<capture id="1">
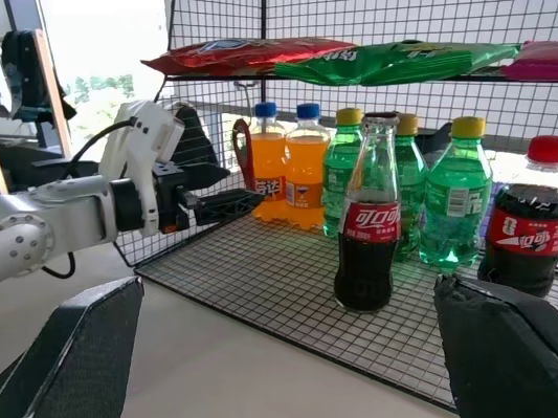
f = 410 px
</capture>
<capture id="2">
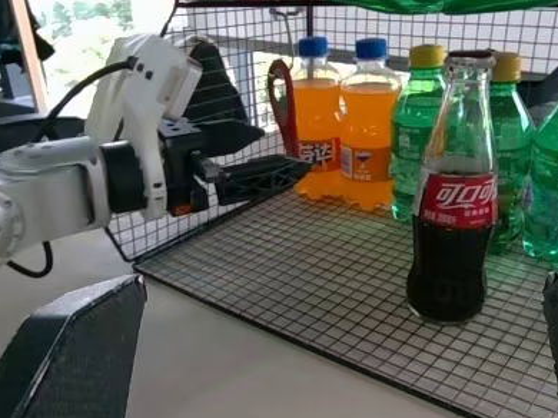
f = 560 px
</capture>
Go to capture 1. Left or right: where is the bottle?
Right
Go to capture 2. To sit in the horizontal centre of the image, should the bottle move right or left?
Left
